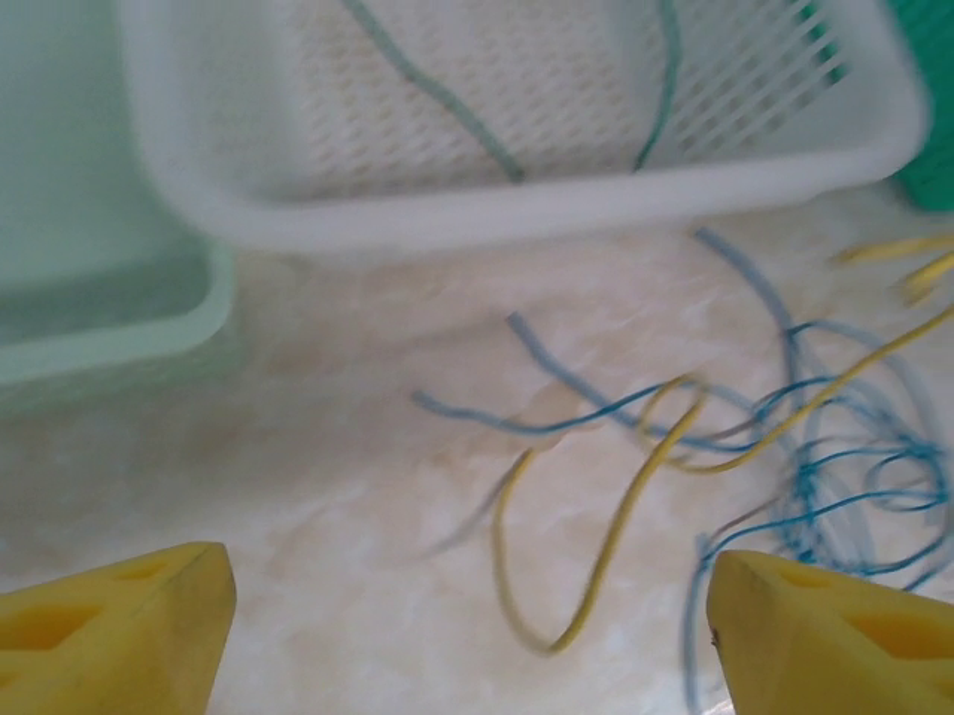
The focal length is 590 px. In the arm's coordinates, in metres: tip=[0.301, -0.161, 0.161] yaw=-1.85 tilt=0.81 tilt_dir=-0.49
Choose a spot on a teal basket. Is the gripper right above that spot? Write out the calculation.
Teal basket: at (926, 178)
Where the gripper would land: (393, 568)
Offset right in the image ≈ 0.281 m
Offset up in the image ≈ 0.203 m
Image right, in the arm's axes = (cos(yaw), sin(yaw)) = (cos(-1.85), sin(-1.85)) = (-0.276, -0.961)
Image up, in the arm's axes = (-sin(yaw), cos(yaw)) = (0.961, -0.276)
Move = offset right · image right + offset up · image up = 0.281 · (-0.276, -0.961) + 0.203 · (0.961, -0.276) = (0.118, -0.326) m
Target = tip + move = (0.301, -0.161) + (0.118, -0.326) = (0.419, -0.487) m
Distance to move = √(0.118² + (-0.326)²) = 0.347 m
Lined up (within 0.02 m)? 0.347 ≥ 0.02, so no
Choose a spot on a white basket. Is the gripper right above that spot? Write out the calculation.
White basket: at (286, 140)
Where the gripper would land: (393, 568)
Offset right in the image ≈ -0.058 m
Offset up in the image ≈ 0.183 m
Image right, in the arm's axes = (cos(yaw), sin(yaw)) = (cos(-1.85), sin(-1.85)) = (-0.276, -0.961)
Image up, in the arm's axes = (-sin(yaw), cos(yaw)) = (0.961, -0.276)
Move = offset right · image right + offset up · image up = -0.058 · (-0.276, -0.961) + 0.183 · (0.961, -0.276) = (0.192, 0.005) m
Target = tip + move = (0.301, -0.161) + (0.192, 0.005) = (0.493, -0.156) m
Distance to move = √(0.192² + 0.005²) = 0.192 m
Lined up (within 0.02 m)? 0.192 ≥ 0.02, so no
